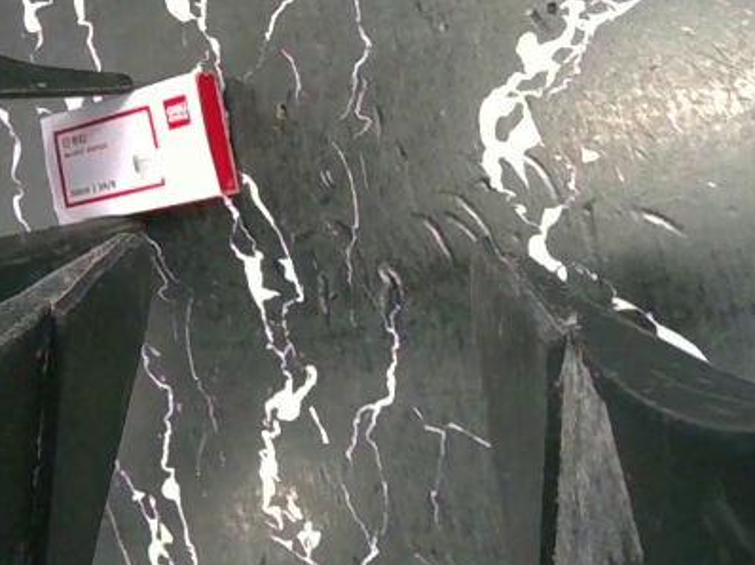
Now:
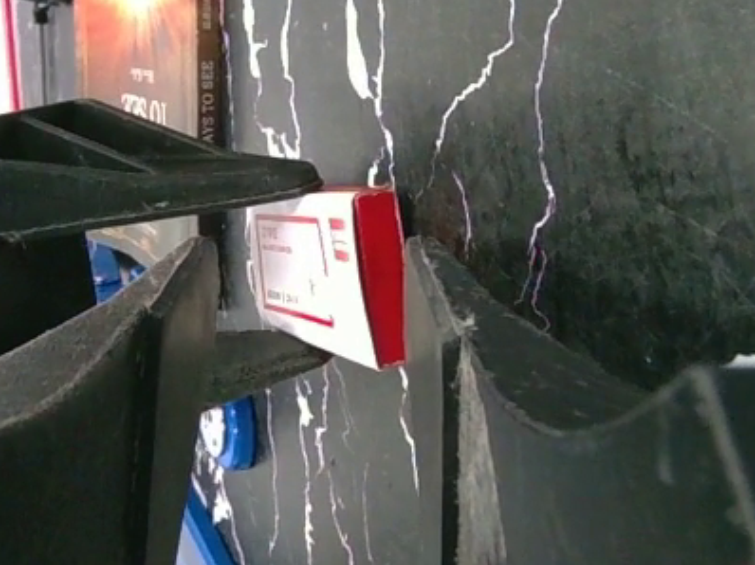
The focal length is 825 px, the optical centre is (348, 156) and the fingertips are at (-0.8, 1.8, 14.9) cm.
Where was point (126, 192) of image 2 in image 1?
[15, 72]
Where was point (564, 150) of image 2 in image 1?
[377, 15]
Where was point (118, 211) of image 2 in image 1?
[11, 87]
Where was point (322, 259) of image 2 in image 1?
[152, 136]
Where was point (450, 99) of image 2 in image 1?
[277, 4]
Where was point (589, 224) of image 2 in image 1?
[397, 52]
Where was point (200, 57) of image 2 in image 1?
out of view
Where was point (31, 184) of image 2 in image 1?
out of view
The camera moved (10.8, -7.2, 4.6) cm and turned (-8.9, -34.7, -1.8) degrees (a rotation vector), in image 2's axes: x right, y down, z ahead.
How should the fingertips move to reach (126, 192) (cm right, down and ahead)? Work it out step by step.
Same point in image 1: (15, 72)
Lens distortion: small
Without the rotation = (15, 72) rotated by (8.9, 34.7, 1.8) degrees = (538, -59)
Shift in x = 538 − 126 = 412 px
Pixels from centre = 538 − 348 = 190 px
Depth = (focal length × move right − pixels from centre × move ahead) / shift = (825 × 10.8 − 190 × 4.6) / 412 = (8910 − 874) / 412 = 8036 / 412 = 19.5 cm
Right of the camera = (x − centre x) × depth / focal length = (126 − 348) × 19.5 / 825 = -5.2 cm
Down from the camera = (y − centre y) × depth / focal length = (192 − 156) × 19.5 / 825 = 0.9 cm
From the fingertips = (right, down, depth) − fingertips = (-5.2, 0.9, 19.5) − (-0.8, 1.8, 14.9) = (-4.4, -0.9, 4.6) cm
Between the fingers? no
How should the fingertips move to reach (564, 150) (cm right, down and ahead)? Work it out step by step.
Same point in image 1: (377, 15)
Lens distortion: small
Without the rotation = (377, 15) rotated by (8.9, 34.7, 1.8) degrees = (990, -170)
Shift in x = 990 − 564 = 426 px
Pixels from centre = 990 − 348 = 642 px
Depth = (focal length × move right − pixels from centre × move ahead) / shift = (825 × 10.8 − 642 × 4.6) / 426 = (8910 − 2953.2) / 426 = 5956.8 / 426 = 14.0 cm
Right of the camera = (x − centre x) × depth / focal length = (564 − 348) × 14.0 / 825 = 3.7 cm
Down from the camera = (y − centre y) × depth / focal length = (150 − 156) × 14.0 / 825 = -0.1 cm
From the fingertips = (right, down, depth) − fingertips = (3.7, -0.1, 14.0) − (-0.8, 1.8, 14.9) = (4.5, -1.9, -0.9) cm
Between the fingers? no
